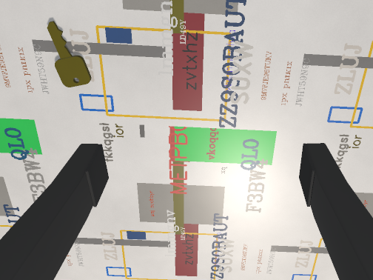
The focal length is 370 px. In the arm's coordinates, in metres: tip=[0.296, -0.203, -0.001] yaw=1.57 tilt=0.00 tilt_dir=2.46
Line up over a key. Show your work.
Key: pixel (68, 62)
Where the gripper would land: (209, 81)
Gap right in the picture ≈ -0.094 m
Gap up in the picture ≈ 0.016 m
Picture right, in the arm's axes = (cos(yaw), sin(yaw)) = (cos(1.57), sin(1.57)) = (0.001, 1.000)
Picture up, in the arm's axes = (-sin(yaw), cos(yaw)) = (-1.000, 0.001)
Move = gap right · picture right + gap up · picture up = -0.094 · (0.001, 1.000) + 0.016 · (-1.000, 0.001) = (-0.016, -0.094) m
Goal = tip + move = (0.296, -0.203) + (-0.016, -0.094) = (0.280, -0.297) m
Distance to move = √((-0.016)² + (-0.094)²) = 0.095 m
Lined up to begin with (within 0.02 m)? 0.095 ≥ 0.02, so no
